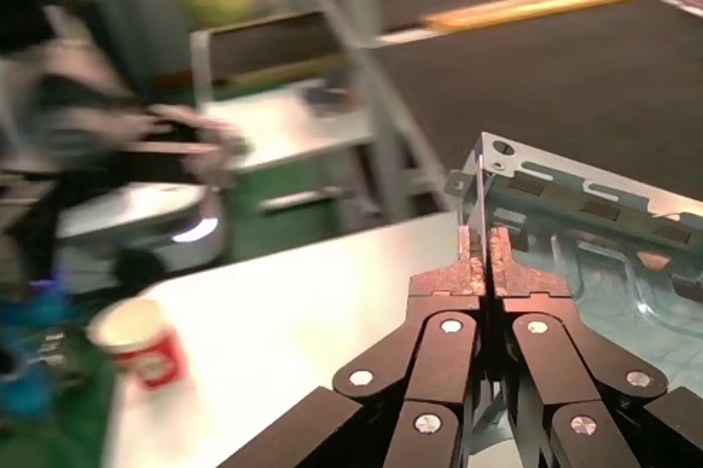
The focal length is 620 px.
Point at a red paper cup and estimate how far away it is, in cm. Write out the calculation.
Location: (130, 330)
Endpoints: (110, 307), (180, 378)
Span in the image = √((180 − 110)² + (378 − 307)²) = 100 px
Physical span ≈ 12.5 cm
Distance from the camera = focal length × physical span ÷ span in the image = 620 × 12.5 ÷ 100 = 77.5 cm
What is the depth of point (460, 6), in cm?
128.3
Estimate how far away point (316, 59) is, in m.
1.75
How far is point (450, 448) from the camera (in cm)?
8.4
